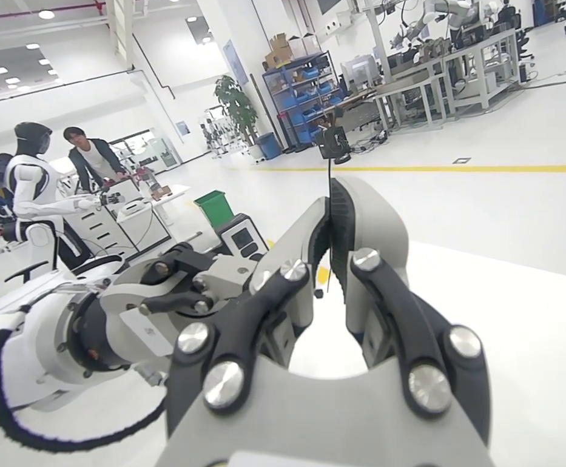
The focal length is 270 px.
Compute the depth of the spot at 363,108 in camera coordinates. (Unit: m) approx. 3.81 metres
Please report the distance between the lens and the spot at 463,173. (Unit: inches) approx. 76 inches
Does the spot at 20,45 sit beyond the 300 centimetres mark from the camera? yes
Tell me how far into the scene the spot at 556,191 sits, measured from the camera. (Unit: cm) approx. 130 centimetres
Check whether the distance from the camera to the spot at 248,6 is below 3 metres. no
